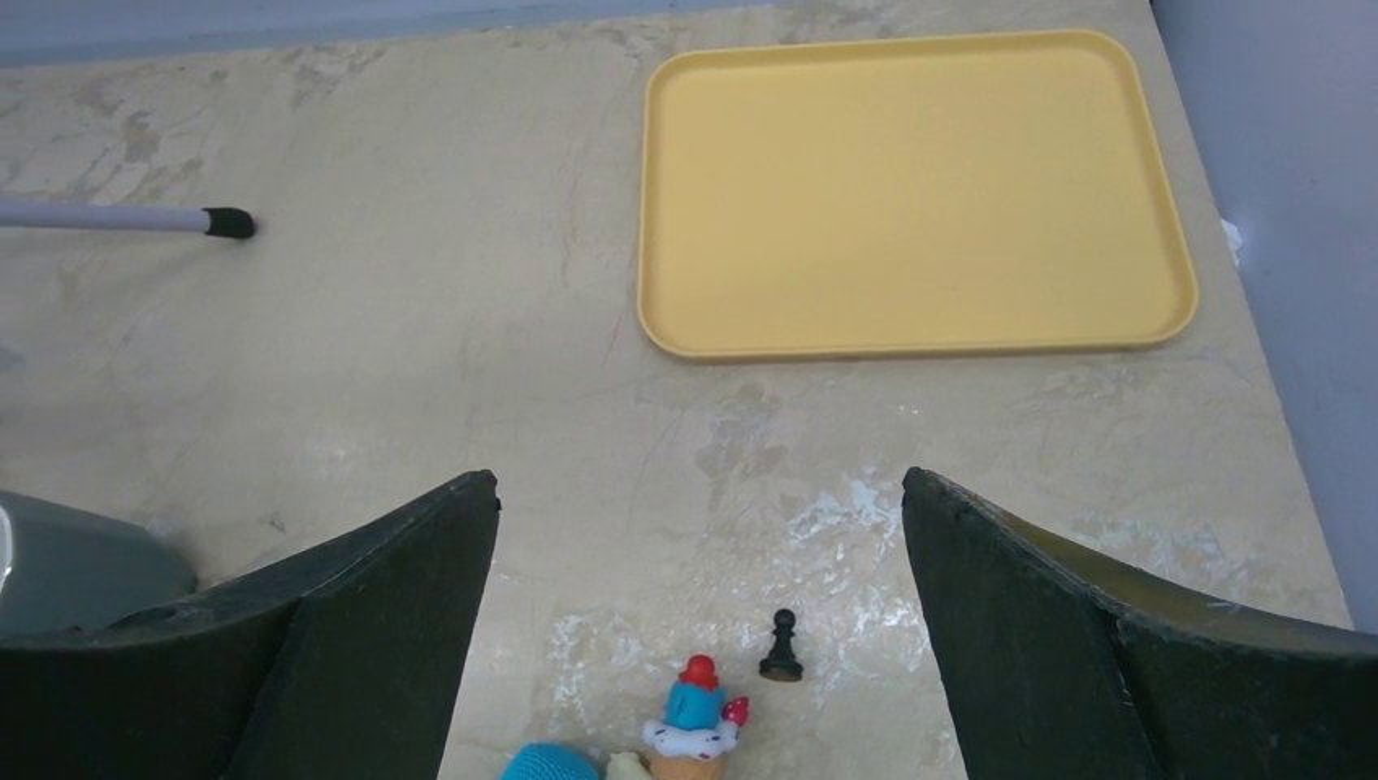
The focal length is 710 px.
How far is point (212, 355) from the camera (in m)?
0.429
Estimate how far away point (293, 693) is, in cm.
7.4
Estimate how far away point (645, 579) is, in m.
0.363
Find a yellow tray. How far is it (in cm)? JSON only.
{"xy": [905, 195], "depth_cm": 42.8}
